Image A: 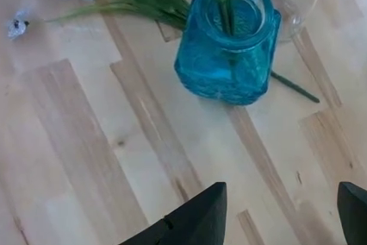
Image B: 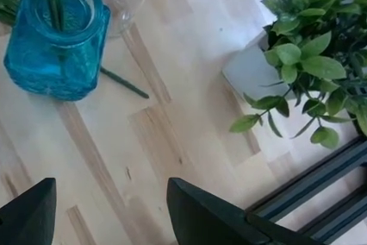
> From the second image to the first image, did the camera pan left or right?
left
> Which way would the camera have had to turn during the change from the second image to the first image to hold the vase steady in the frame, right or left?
right
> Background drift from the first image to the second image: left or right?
left
